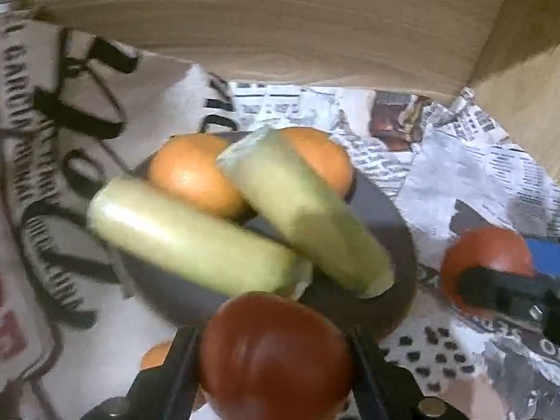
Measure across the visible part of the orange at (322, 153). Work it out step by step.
True size: about 5.0 cm
Endpoints: (296, 127), (351, 181)
Apparent size = sqrt((351 - 296)^2 + (181 - 127)^2) = 77 px
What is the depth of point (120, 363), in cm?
16.6
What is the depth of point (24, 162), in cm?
18.9
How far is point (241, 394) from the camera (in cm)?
9.6
